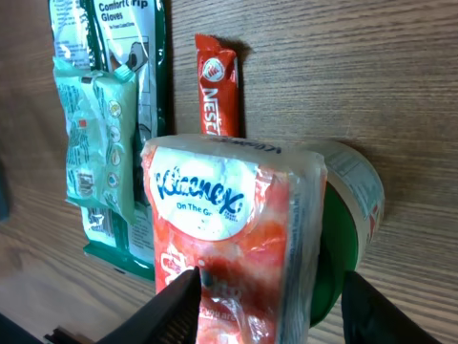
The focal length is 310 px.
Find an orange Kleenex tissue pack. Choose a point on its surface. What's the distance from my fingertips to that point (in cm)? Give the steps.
Where the fingertips would meet: pixel (270, 285), depth ≈ 9.5 cm
Orange Kleenex tissue pack: pixel (234, 189), depth ≈ 8.2 cm
Ahead = object depth - fingertip depth = 8.2 - 9.5 = -1.3 cm
Right of the fingertips ≈ -0.9 cm
Down from the fingertips ≈ -3.0 cm
Total distance = √(ahead² + right² + down²) = √((-1.3)² + (-0.9)² + (-3.0)²) = 3.4 cm
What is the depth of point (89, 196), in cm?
27.1
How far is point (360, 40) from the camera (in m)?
0.158
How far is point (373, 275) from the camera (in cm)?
18.6
